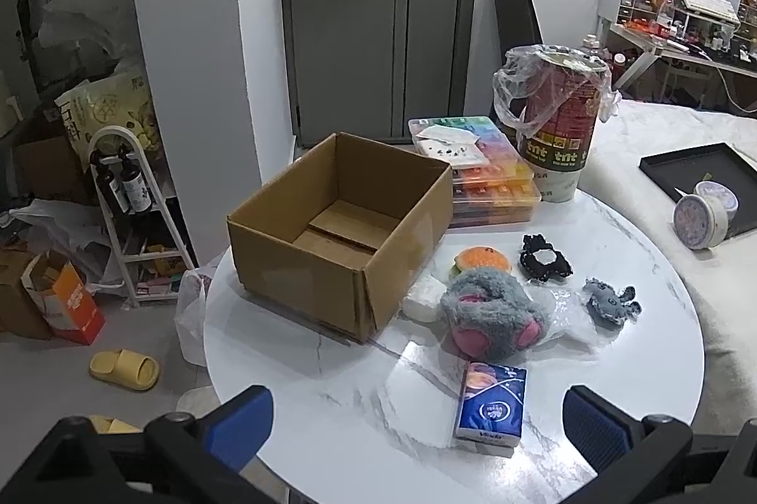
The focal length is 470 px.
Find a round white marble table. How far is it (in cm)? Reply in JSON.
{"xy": [647, 361], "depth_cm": 44.6}
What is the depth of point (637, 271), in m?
0.550
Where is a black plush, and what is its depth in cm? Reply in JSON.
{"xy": [544, 257], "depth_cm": 52.9}
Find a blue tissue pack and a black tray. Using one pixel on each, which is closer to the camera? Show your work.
Blue tissue pack: at (490, 407), depth ≈ 37.7 cm
Black tray: at (742, 177), depth ≈ 122.6 cm
Compare the depths: 37.7 < 122.6
Closer: blue tissue pack
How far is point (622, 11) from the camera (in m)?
1.687
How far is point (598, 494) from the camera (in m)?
0.067
